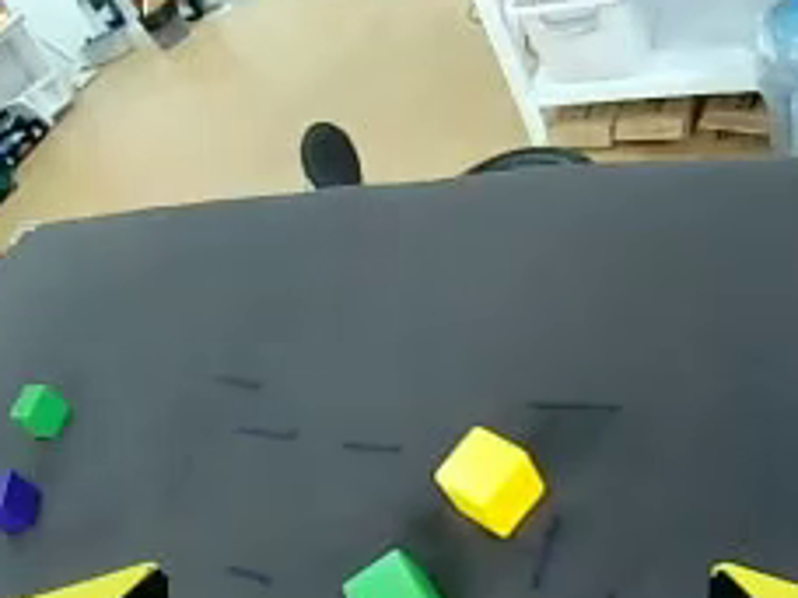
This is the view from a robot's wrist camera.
Question: Which side of the yellow cube at <491, 480> is the inner side, facing the small purple cube at <8, 498>, in the image, right or left?
Answer: left

Question: Suppose a coordinate system puts the yellow cube at <491, 480> at a lower x than the small purple cube at <8, 498>. Toward which image side, left or right, does x increase?
Answer: left

